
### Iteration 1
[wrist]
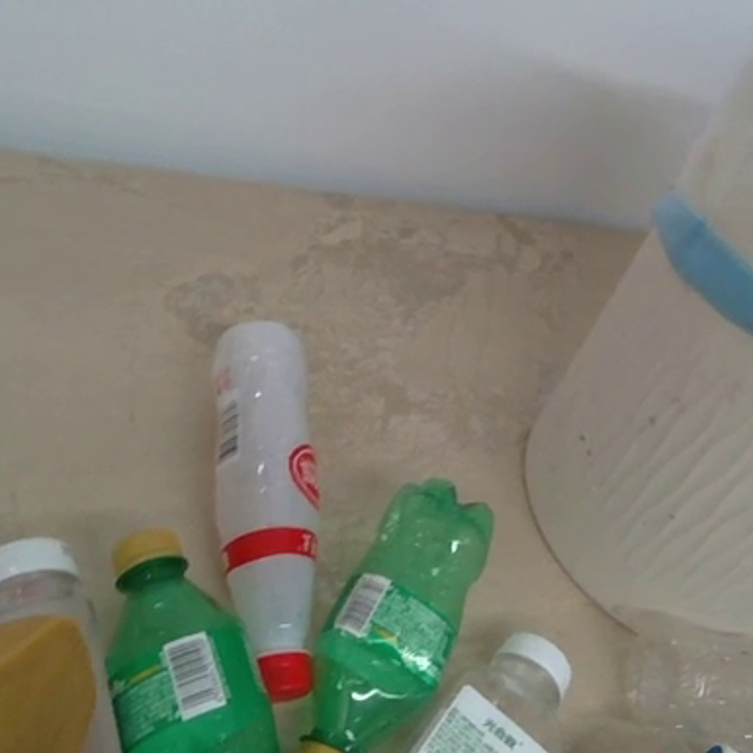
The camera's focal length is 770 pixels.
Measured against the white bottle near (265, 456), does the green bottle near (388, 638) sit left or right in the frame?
right
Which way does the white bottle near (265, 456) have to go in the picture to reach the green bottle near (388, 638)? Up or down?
down
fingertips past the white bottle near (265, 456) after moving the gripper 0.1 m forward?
nope

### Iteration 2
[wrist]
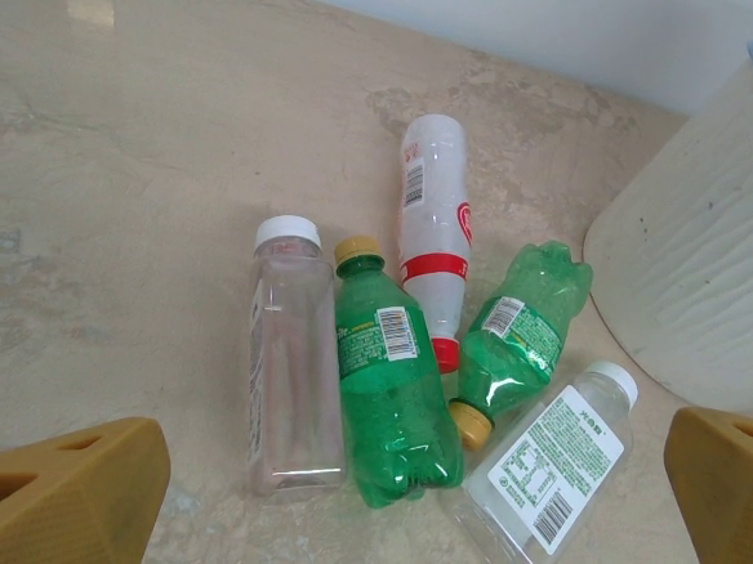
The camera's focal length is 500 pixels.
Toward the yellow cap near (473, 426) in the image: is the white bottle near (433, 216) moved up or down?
down
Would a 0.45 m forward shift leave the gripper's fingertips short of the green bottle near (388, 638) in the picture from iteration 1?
nope
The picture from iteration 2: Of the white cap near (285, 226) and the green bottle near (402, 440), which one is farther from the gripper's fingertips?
white cap
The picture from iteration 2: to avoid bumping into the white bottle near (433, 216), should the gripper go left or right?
left
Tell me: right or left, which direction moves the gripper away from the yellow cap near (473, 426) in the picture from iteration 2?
left
